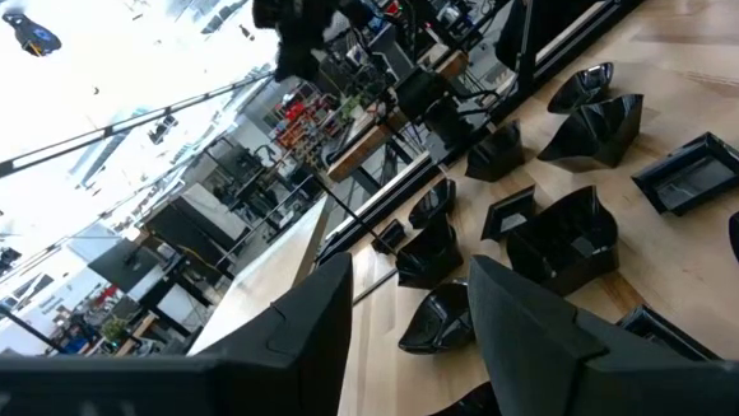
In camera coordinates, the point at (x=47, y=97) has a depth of 406.0 cm.
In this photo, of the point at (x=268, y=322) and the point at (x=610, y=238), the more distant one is the point at (x=610, y=238).
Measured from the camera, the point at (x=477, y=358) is 35.3 cm away.
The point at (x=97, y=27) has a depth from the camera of 403.3 cm.
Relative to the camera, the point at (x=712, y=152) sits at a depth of 32.4 cm.
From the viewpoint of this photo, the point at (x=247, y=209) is 398.6 cm away.
